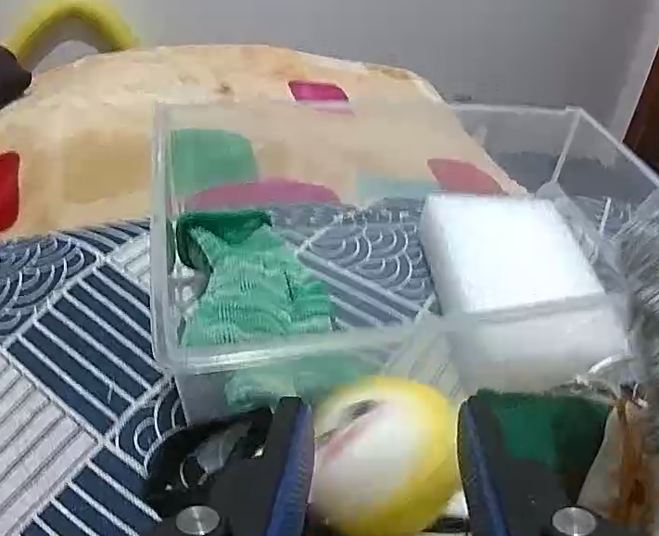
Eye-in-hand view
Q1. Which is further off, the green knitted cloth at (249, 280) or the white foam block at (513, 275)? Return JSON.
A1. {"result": "white foam block"}

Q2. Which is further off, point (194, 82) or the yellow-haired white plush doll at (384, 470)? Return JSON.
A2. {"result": "point (194, 82)"}

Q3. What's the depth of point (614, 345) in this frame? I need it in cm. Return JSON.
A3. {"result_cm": 22}

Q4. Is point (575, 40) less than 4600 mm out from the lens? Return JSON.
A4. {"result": true}

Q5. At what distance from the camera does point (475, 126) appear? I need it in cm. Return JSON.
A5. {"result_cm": 32}

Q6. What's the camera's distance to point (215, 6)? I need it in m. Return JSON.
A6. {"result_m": 1.44}

